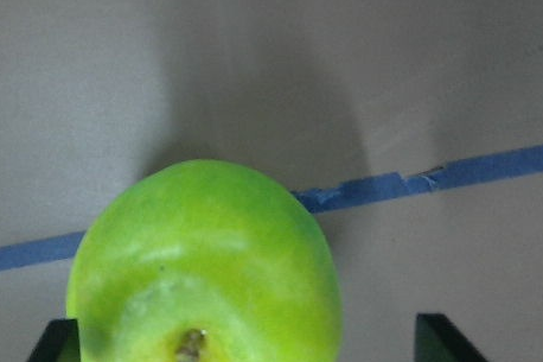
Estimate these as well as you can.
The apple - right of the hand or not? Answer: Nope
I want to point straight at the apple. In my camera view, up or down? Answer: In the picture, up.
